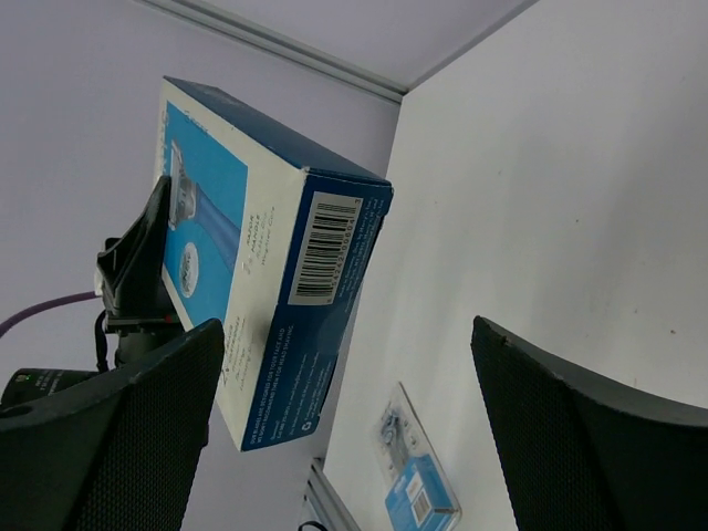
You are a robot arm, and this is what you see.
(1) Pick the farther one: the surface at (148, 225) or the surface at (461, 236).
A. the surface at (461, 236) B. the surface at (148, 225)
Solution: A
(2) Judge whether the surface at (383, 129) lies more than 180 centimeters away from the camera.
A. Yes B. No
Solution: B
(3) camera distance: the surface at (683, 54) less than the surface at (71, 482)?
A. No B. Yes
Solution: A
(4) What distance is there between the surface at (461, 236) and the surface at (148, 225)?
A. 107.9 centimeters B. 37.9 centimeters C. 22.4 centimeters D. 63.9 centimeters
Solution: B
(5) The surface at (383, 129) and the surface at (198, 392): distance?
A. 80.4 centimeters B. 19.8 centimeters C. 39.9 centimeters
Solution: A
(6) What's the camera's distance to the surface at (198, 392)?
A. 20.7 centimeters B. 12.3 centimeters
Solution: B
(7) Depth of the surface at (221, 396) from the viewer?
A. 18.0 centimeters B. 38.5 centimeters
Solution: A
